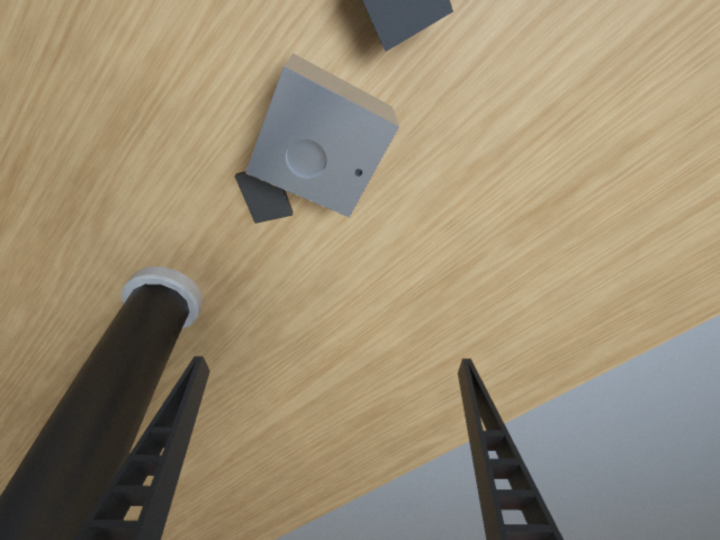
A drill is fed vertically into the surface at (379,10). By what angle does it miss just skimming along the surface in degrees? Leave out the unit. 90
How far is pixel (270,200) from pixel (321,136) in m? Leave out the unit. 0.12
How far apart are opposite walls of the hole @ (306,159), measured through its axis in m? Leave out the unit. 0.03
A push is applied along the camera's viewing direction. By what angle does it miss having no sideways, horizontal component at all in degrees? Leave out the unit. 36
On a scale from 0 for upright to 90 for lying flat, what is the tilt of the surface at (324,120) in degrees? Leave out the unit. 90
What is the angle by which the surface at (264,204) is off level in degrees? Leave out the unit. 0
